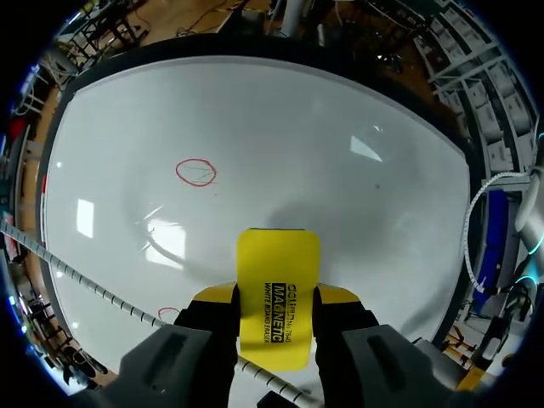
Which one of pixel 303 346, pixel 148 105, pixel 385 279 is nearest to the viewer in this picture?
pixel 303 346

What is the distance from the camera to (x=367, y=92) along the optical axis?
6.98 inches

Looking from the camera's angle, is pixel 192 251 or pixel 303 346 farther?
pixel 192 251

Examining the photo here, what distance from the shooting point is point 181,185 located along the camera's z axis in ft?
0.505

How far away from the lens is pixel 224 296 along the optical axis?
0.079m

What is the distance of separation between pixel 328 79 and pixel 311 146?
0.100m

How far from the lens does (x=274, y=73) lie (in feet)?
0.534

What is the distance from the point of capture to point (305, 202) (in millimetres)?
168

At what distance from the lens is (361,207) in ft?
0.576

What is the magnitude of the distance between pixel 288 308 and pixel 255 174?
0.117m

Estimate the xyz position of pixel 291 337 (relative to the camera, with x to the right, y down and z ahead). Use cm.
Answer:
(0.9, 7.6, 8.5)

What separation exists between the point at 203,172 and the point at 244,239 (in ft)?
0.316

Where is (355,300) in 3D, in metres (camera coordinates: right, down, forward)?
(0.040, 0.046, 0.075)

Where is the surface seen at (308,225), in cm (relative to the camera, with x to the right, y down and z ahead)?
(3.0, 1.7, 16.9)

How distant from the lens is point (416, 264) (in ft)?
0.621

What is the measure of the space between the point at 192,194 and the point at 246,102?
0.107 metres

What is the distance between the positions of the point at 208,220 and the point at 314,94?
0.573ft

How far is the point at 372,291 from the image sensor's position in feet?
0.589

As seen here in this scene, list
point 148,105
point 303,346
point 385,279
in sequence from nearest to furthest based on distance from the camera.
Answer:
1. point 303,346
2. point 148,105
3. point 385,279

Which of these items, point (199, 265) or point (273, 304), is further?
point (199, 265)

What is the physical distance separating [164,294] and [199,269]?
0.192ft

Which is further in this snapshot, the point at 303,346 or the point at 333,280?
the point at 333,280

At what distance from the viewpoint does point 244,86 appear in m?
0.159
